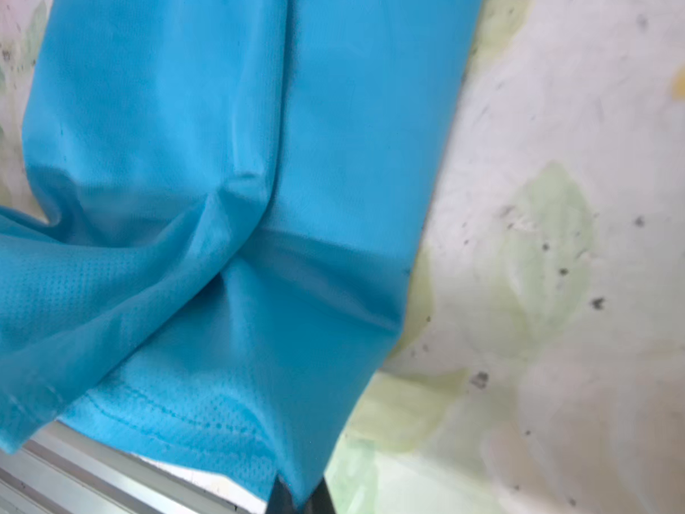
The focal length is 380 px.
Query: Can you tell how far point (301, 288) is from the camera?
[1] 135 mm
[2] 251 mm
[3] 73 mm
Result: [1]
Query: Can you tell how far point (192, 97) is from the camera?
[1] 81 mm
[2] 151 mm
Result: [2]
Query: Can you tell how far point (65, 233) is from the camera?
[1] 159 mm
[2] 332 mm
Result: [1]
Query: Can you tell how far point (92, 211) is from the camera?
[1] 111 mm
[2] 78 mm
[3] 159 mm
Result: [3]
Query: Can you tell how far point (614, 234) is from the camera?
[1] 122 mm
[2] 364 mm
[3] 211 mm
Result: [1]
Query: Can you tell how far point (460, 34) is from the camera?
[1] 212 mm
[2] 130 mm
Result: [2]
